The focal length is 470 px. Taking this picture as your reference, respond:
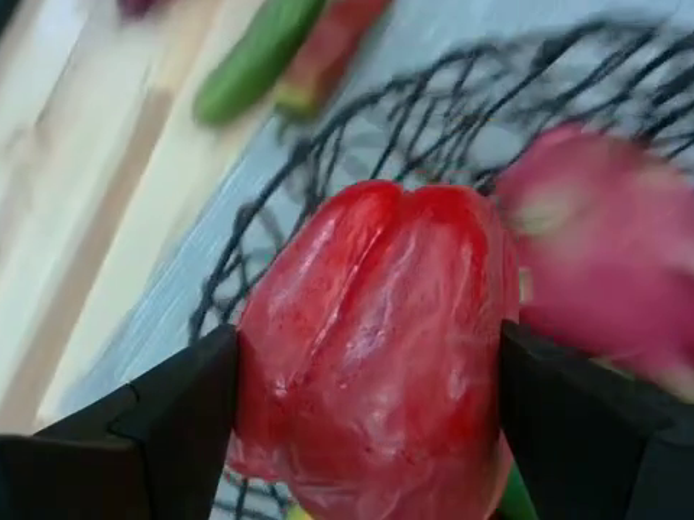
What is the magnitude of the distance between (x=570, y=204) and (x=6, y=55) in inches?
19.81

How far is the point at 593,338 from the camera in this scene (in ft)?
0.63

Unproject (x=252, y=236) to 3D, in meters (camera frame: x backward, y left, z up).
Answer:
(-0.327, 0.067, 0.017)

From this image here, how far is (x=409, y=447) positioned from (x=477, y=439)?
15mm

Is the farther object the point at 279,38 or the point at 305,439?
the point at 279,38

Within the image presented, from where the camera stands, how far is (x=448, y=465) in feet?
0.29

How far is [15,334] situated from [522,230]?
0.37 meters

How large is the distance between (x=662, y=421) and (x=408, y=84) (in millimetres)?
304

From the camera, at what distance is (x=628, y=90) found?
0.985 ft

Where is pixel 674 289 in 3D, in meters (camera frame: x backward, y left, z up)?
(-0.176, -0.118, -0.011)

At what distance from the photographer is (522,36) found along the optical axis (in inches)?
12.73

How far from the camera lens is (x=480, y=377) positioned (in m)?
0.09

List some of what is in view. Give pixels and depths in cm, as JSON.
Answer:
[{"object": "red bell pepper", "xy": [376, 361], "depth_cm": 9.0}]

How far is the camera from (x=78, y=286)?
1.132 feet

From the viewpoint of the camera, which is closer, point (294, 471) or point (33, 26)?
point (294, 471)

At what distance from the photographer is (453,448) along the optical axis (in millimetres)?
88

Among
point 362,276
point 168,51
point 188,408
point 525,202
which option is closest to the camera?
point 188,408

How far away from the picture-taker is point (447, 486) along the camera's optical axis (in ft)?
0.29
